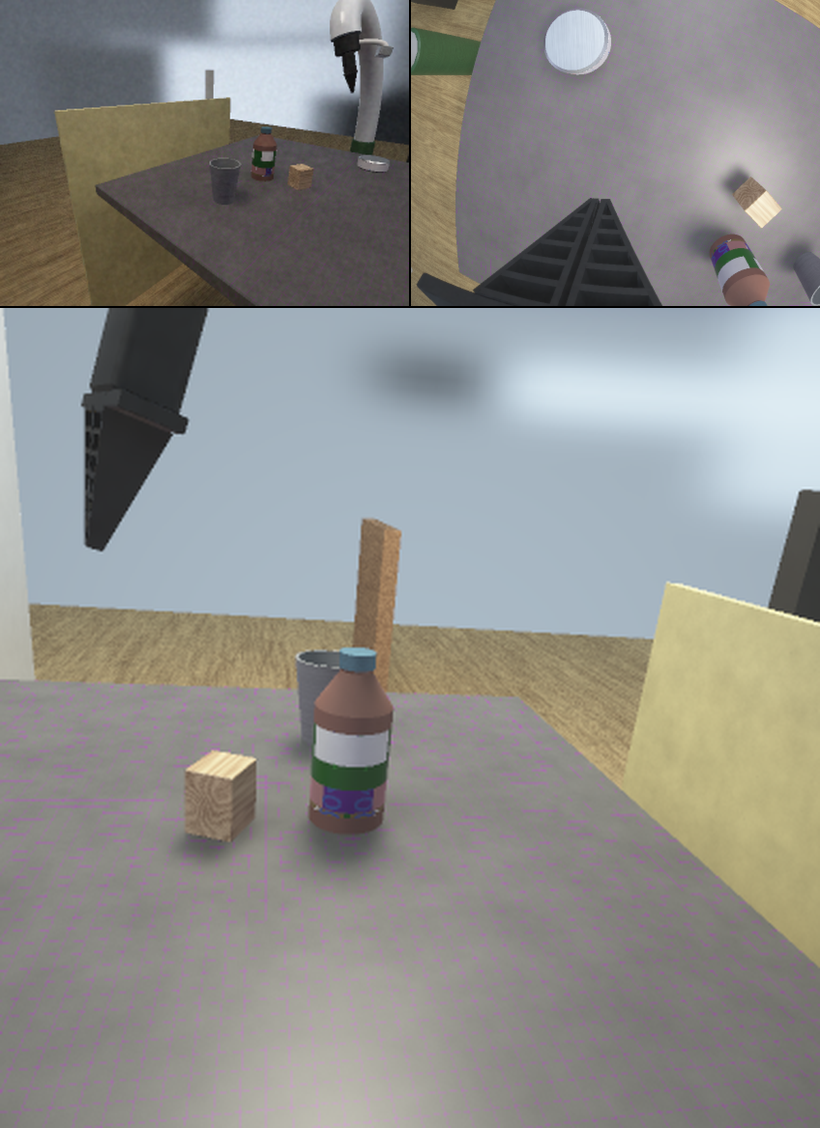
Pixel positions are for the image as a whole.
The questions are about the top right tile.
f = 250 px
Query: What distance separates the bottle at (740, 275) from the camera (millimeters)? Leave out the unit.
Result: 276
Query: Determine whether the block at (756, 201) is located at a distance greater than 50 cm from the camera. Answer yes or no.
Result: No.
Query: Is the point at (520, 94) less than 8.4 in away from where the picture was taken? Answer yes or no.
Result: No.
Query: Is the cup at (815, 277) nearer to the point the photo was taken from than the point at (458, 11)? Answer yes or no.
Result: Yes.
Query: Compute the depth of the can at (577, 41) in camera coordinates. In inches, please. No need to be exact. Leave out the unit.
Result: 11
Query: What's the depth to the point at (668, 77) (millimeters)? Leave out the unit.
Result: 318
